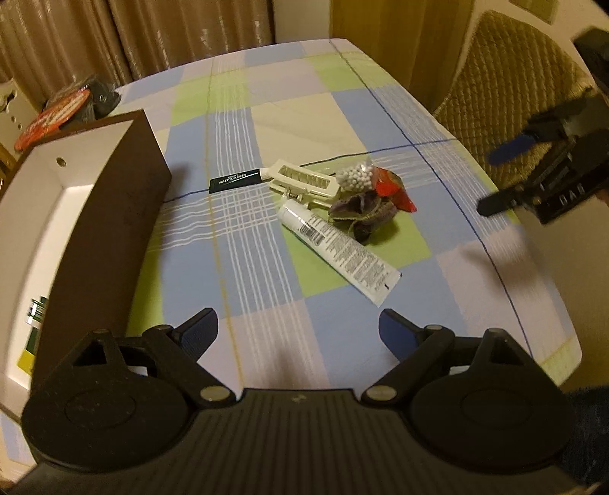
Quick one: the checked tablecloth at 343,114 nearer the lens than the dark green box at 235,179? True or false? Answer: False.
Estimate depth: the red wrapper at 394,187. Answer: 27.9 cm.
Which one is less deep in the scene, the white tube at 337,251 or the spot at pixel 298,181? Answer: The white tube at 337,251.
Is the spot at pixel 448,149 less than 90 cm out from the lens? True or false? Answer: True.
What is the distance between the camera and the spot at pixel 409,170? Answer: 34.8 cm.
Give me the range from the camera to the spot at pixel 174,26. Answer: 103.9 cm.
